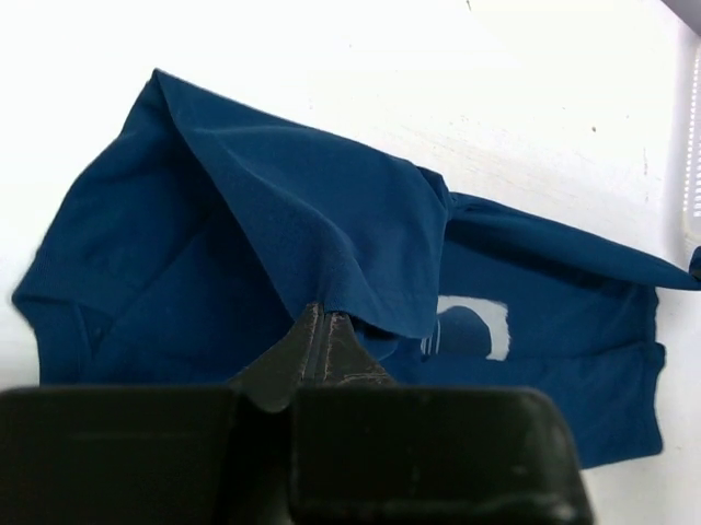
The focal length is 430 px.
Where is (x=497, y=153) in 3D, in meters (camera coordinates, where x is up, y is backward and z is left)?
(0.105, -0.405, -0.143)

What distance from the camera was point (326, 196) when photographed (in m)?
0.265

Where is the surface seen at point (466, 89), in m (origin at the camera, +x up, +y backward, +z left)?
(0.160, -0.389, -0.109)

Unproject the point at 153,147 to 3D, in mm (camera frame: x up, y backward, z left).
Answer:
(70, -252, 114)

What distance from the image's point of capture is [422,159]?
359 millimetres

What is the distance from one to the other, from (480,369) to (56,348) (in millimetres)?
312

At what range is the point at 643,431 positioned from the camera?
0.495m

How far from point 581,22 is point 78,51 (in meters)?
0.505

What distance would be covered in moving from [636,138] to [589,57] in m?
0.122

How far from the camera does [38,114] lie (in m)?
0.231

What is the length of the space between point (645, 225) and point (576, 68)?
0.697 ft

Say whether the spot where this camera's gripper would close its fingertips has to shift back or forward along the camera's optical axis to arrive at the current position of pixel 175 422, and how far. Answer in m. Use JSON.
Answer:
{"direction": "back", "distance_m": 0.117}

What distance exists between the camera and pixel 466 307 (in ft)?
1.223

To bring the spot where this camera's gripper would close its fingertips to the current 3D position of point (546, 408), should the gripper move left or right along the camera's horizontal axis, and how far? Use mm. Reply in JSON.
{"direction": "right", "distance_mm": 21}

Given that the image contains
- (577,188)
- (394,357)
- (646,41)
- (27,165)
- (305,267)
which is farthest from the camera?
(646,41)

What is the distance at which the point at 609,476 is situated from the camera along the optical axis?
47.4 centimetres

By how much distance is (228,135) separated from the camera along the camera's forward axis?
0.252 metres

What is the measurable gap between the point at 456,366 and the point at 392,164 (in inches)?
7.10

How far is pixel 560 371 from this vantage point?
41.8 centimetres

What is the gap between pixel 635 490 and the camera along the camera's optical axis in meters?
0.498

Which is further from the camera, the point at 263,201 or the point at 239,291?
the point at 239,291

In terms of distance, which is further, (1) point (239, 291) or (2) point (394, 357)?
(2) point (394, 357)

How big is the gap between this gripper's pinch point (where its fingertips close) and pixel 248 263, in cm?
14.2

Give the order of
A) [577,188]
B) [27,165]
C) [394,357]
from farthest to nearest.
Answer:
[577,188]
[394,357]
[27,165]

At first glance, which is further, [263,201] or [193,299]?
[193,299]

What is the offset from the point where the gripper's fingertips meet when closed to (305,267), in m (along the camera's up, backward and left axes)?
(0.015, -0.038, 0.013)

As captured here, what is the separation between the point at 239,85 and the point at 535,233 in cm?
27.5
